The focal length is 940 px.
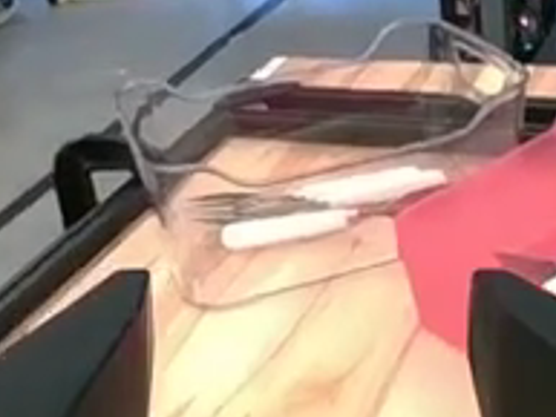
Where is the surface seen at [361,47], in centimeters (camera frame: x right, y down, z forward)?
(28.8, -57.6, 331.6)

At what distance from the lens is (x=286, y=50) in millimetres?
3395

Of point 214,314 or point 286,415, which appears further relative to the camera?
point 214,314

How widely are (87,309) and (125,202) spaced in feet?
2.031

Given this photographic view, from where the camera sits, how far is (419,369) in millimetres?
519

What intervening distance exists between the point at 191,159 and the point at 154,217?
90mm

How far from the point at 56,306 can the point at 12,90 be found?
2.985 metres

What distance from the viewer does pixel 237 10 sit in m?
3.899

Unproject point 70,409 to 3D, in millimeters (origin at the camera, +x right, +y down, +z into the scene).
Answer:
(-16, 15, 71)

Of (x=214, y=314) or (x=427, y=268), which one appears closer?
(x=427, y=268)

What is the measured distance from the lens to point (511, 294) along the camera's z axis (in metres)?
0.098

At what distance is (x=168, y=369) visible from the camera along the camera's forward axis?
54.4 centimetres

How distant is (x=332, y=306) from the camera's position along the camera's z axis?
0.579 meters

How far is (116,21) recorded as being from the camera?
13.146 ft

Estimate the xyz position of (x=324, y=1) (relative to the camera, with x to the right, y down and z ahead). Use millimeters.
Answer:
(181, -858, 3831)

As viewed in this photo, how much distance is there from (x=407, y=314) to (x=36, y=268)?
0.253 metres

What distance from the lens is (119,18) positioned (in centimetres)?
404.1

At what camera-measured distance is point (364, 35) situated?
3432 mm

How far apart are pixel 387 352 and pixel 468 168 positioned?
199mm

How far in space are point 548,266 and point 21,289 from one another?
1.098 feet
